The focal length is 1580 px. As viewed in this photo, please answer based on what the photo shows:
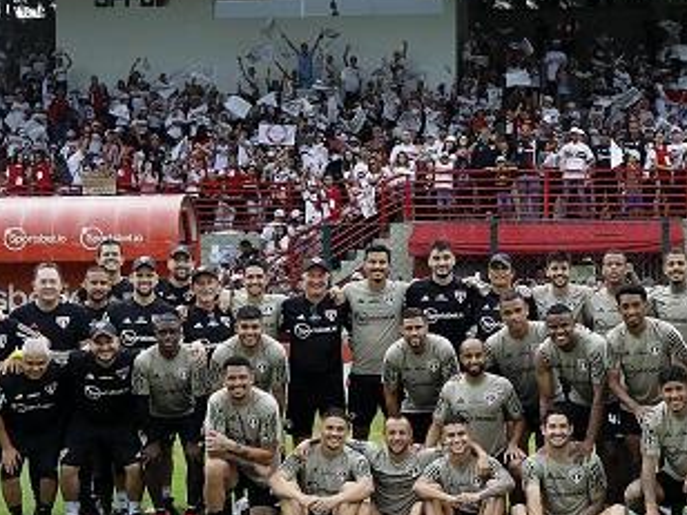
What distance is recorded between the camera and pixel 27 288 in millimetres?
23846

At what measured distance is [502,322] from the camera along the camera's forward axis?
12.0 meters

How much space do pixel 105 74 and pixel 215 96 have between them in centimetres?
338

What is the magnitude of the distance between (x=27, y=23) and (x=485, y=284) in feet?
95.5

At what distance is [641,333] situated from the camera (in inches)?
435

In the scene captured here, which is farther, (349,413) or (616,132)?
(616,132)

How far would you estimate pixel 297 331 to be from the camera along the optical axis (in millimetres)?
12708

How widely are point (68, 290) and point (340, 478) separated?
12845 millimetres

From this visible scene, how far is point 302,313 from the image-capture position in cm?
1267

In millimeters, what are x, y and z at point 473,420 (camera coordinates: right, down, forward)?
(921, 1149, 11123)

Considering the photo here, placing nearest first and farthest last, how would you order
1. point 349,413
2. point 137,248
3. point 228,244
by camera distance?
1. point 349,413
2. point 137,248
3. point 228,244

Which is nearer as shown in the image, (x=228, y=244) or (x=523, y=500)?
(x=523, y=500)

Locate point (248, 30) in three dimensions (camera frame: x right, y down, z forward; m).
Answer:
(-2.10, -5.05, 35.24)

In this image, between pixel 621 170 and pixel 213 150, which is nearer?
pixel 621 170

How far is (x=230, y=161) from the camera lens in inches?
1219

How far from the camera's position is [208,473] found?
11.4 meters

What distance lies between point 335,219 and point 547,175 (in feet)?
12.3

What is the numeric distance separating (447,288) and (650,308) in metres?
1.70

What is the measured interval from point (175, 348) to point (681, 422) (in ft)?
12.8

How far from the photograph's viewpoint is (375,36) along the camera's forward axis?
113ft

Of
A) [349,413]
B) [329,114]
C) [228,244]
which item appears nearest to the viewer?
[349,413]

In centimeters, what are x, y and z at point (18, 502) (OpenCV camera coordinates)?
(-248, 188, 1232)

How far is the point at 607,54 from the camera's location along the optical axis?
3563 centimetres
